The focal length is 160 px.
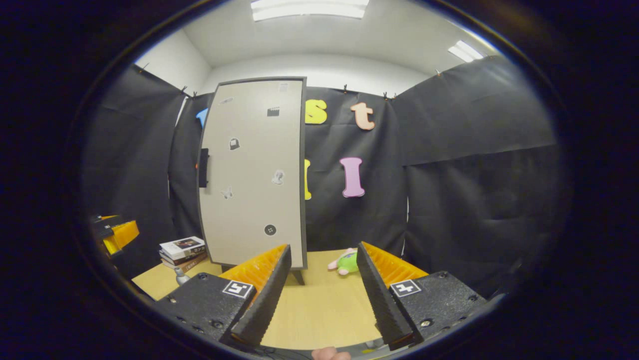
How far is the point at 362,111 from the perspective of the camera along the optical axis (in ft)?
3.841

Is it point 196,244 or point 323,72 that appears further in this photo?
point 323,72

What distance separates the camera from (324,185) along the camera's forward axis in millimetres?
1126

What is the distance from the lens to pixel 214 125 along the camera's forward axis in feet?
1.582

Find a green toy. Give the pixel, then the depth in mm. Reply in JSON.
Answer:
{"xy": [346, 262], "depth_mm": 696}

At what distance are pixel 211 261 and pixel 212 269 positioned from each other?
0.210 m

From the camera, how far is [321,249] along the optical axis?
1130mm

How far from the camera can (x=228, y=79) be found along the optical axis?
113.4cm

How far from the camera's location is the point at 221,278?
0.067 meters

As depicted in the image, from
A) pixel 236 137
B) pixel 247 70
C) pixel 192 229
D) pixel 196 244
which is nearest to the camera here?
pixel 236 137

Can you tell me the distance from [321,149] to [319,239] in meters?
0.748

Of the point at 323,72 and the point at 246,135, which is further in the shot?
the point at 323,72

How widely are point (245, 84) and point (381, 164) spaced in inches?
42.68

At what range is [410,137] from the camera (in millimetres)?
1087

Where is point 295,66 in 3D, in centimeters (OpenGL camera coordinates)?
(-24.6, 132.5, -116.9)

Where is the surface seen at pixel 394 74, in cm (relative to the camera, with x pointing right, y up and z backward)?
(82.3, 139.0, -124.5)

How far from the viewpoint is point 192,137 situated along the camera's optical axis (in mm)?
900

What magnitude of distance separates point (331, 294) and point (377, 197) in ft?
2.828
